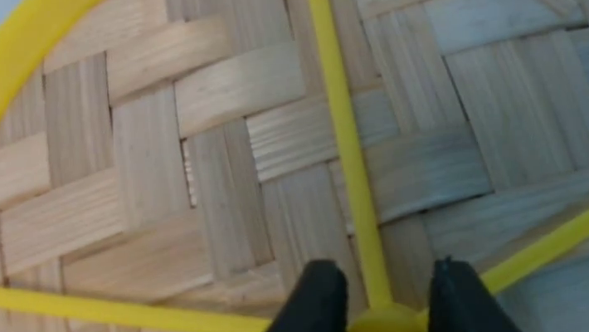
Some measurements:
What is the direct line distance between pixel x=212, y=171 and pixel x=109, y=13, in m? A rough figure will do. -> 0.05 m
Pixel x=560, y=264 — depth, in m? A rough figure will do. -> 0.13 m
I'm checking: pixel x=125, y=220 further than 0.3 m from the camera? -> Nope
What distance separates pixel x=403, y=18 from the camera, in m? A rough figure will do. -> 0.15 m
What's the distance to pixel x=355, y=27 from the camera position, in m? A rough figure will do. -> 0.15 m
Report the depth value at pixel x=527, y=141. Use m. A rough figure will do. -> 0.13 m
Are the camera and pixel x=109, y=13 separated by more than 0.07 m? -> Yep
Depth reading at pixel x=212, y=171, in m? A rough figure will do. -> 0.15 m
